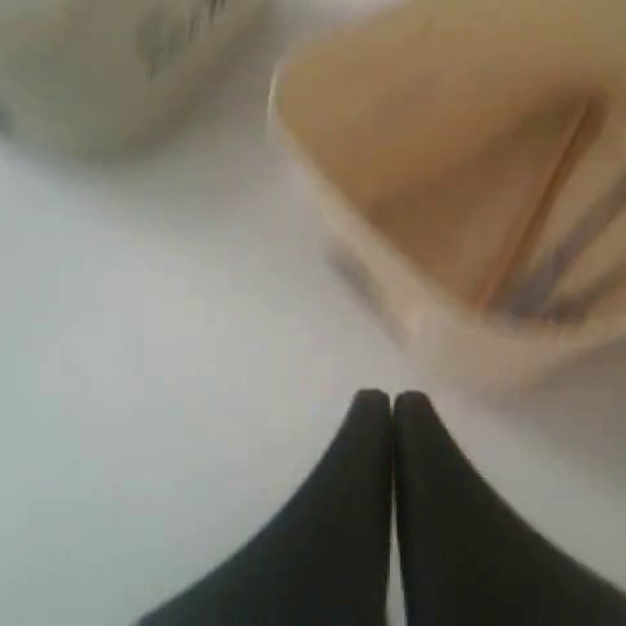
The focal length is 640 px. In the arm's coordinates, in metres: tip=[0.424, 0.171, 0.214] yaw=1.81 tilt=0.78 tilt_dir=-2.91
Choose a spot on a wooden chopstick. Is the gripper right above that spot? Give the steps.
Wooden chopstick: pixel (539, 209)
Where the gripper would land: (377, 533)
Gap right in the picture ≈ 0.098 m
Gap up in the picture ≈ 0.189 m
Picture right, in the arm's axes = (cos(yaw), sin(yaw)) = (cos(1.81), sin(1.81)) = (-0.237, 0.972)
Picture up, in the arm's axes = (-sin(yaw), cos(yaw)) = (-0.972, -0.237)
Move = gap right × picture right + gap up × picture up = 0.098 × (-0.237, 0.972) + 0.189 × (-0.972, -0.237) = (-0.207, 0.050) m
Goal = tip + move = (0.424, 0.171) + (-0.207, 0.050) = (0.217, 0.221) m
Distance to move = √((-0.207)² + 0.050²) = 0.213 m
Lined up (within 0.02 m)? 0.213 ≥ 0.02, so no
